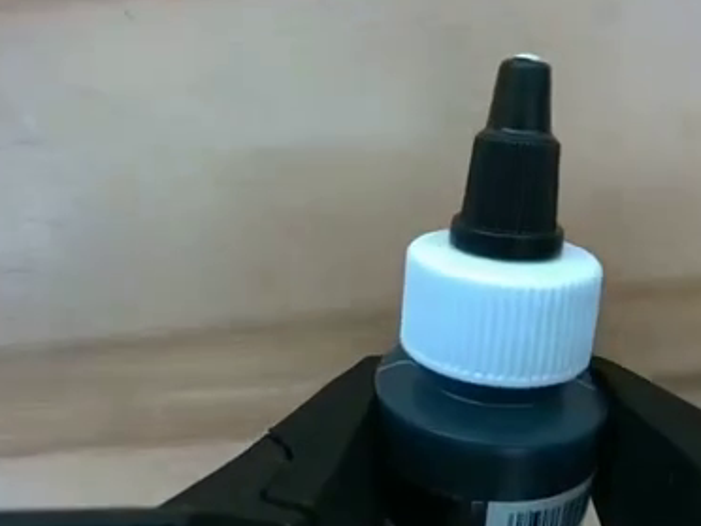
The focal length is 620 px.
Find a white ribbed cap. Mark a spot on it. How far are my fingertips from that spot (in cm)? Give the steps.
Where the fingertips would meet: pixel (497, 386), depth ~ 10.9 cm
White ribbed cap: pixel (498, 328), depth ~ 7.6 cm
Forward = object depth - fingertip depth = 7.6 - 10.9 = -3.3 cm
Right of the fingertips ~ -0.3 cm
Down from the fingertips ~ -1.3 cm
Straight-line distance = sqrt(forward**2 + right**2 + down**2) = sqrt((-3.3)**2 + (-0.3)**2 + (-1.3)**2) = 3.6 cm
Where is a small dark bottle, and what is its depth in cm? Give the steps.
Location: (492, 408)
Edge pixels: (400, 338), (592, 340)
Span in pixels = sqrt((592 - 400)**2 + (340 - 338)**2) = 192 px
Actual span ~ 2.6 cm
Distance = focal length * actual span / span in pixels = 620 * 2.6 / 192 = 8.4 cm
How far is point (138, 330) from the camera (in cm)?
10.0
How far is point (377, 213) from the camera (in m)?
0.093
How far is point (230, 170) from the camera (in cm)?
9.2
